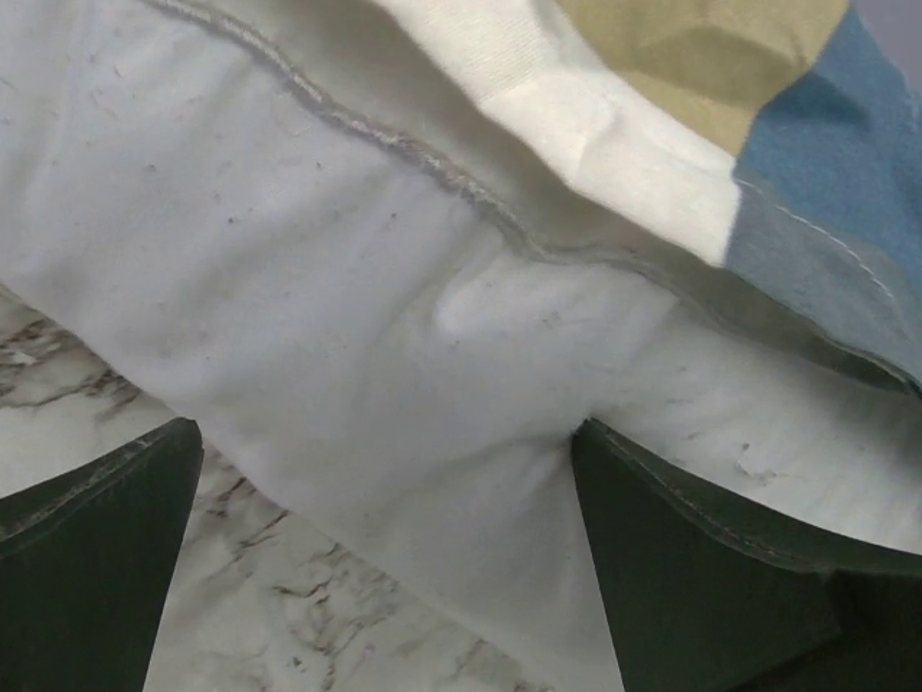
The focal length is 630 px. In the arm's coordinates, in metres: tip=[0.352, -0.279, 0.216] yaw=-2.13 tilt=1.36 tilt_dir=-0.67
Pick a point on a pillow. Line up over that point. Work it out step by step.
Pillow: at (347, 287)
Spot straight below the gripper: (384, 432)
Offset right in the image: about -0.020 m
Offset up in the image: about 0.021 m
Image right, in the arm's axes = (cos(yaw), sin(yaw)) = (cos(-2.13), sin(-2.13)) = (-0.531, -0.848)
Image up, in the arm's axes = (-sin(yaw), cos(yaw)) = (0.848, -0.531)
Move = offset right * image right + offset up * image up = -0.020 * (-0.531, -0.848) + 0.021 * (0.848, -0.531) = (0.028, 0.006) m
New position = tip + move = (0.352, -0.279) + (0.028, 0.006) = (0.380, -0.273) m
Distance to move = sqrt(0.028^2 + 0.006^2) = 0.029 m
Lined up before the move (within 0.02 m)? 0.029 >= 0.02, so no
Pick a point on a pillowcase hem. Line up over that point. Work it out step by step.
Pillowcase hem: at (836, 159)
Spot straight below the gripper: (384, 432)
Offset right in the image: about 0.055 m
Offset up in the image: about 0.036 m
Image right, in the arm's axes = (cos(yaw), sin(yaw)) = (cos(-2.13), sin(-2.13)) = (-0.531, -0.848)
Image up, in the arm's axes = (-sin(yaw), cos(yaw)) = (0.848, -0.531)
Move = offset right * image right + offset up * image up = 0.055 * (-0.531, -0.848) + 0.036 * (0.848, -0.531) = (0.001, -0.066) m
New position = tip + move = (0.352, -0.279) + (0.001, -0.066) = (0.353, -0.345) m
Distance to move = sqrt(0.001^2 + (-0.066)^2) = 0.066 m
Lined up before the move (within 0.02 m)? 0.066 >= 0.02, so no
